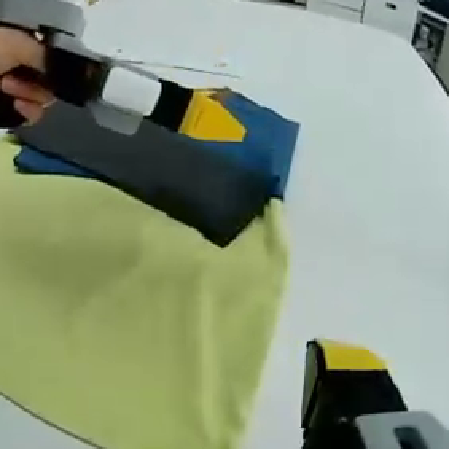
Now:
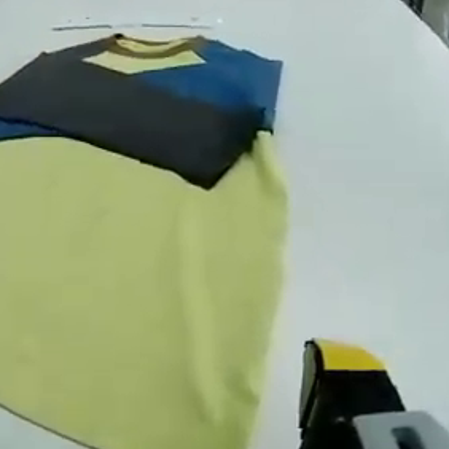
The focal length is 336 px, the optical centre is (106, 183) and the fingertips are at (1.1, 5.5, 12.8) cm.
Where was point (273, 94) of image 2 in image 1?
[288, 159]
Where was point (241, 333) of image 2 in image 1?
[237, 370]
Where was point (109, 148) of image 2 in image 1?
[137, 197]
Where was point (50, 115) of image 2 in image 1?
[85, 156]
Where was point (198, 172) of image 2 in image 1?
[215, 231]
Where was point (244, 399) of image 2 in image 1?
[235, 422]
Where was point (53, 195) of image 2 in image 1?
[86, 235]
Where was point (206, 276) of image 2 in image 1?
[214, 322]
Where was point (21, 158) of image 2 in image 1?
[55, 194]
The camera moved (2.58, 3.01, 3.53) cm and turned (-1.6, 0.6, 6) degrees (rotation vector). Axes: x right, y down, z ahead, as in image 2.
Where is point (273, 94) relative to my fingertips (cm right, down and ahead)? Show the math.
Same point in image 1: (288, 159)
Lens distortion: too large to triangulate
Depth ≈ 27.8 cm
Right of the camera ≈ 15.5 cm
Down from the camera ≈ -8.3 cm
Offset = (right, down, depth) − fingertips = (15.5, -8.3, 27.8) − (1.1, 5.5, 12.8) = (14.4, -13.8, 15.0) cm
Between the fingers? no
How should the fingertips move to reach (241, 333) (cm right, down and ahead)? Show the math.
Same point in image 1: (237, 370)
Lens distortion: too large to triangulate
Depth ≈ 15.5 cm
Right of the camera ≈ 7.1 cm
Down from the camera ≈ 8.0 cm
Offset = (right, down, depth) − fingertips = (7.1, 8.0, 15.5) − (1.1, 5.5, 12.8) = (6.0, 2.5, 2.7) cm
Between the fingers? no
